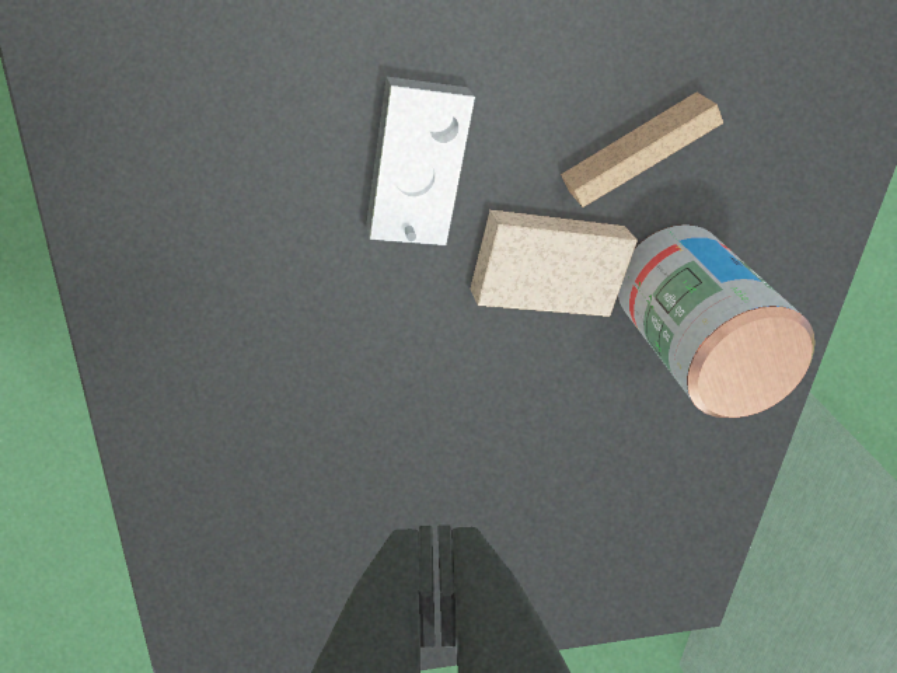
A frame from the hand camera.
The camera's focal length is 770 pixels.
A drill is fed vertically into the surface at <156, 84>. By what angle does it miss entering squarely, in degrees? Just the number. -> 0
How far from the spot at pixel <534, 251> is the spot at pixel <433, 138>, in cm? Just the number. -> 9.1
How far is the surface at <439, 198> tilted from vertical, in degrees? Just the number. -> 90
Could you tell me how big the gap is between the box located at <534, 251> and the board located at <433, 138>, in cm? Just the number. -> 2.7
